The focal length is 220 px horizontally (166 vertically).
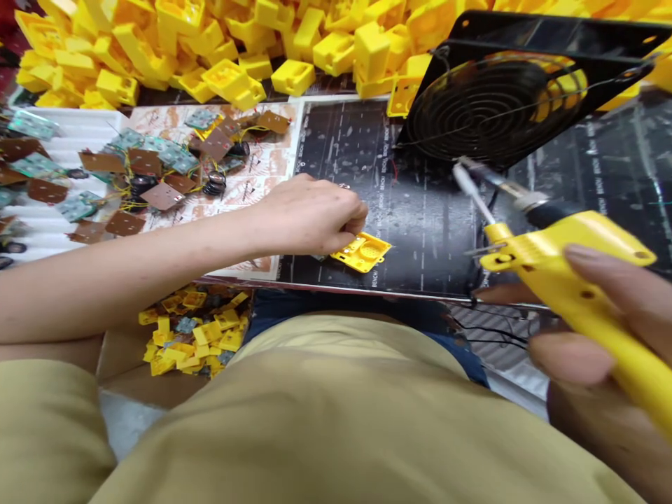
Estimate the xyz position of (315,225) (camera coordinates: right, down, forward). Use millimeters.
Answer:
(-14, -23, 146)

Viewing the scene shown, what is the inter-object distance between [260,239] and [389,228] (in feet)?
0.531

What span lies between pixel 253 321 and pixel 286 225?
35.6cm

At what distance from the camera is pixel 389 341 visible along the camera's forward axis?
28.6 centimetres

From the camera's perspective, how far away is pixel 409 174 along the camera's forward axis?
27.0 centimetres

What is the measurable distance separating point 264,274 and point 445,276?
18.7cm

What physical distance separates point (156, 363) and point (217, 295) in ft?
0.837

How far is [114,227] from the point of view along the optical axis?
0.730ft

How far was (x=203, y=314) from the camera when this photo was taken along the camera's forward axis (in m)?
0.465

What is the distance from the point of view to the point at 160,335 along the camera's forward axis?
1.535ft

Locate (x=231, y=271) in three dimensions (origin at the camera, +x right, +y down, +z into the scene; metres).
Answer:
(-0.119, 0.029, 0.238)

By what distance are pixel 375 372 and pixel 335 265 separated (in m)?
0.125

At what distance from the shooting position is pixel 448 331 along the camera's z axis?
1.308 ft

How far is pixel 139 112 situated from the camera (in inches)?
11.62

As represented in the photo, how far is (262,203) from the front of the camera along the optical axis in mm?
145

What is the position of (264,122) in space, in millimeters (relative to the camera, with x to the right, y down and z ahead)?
(-88, -212, 262)

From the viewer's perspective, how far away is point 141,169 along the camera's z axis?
230 mm
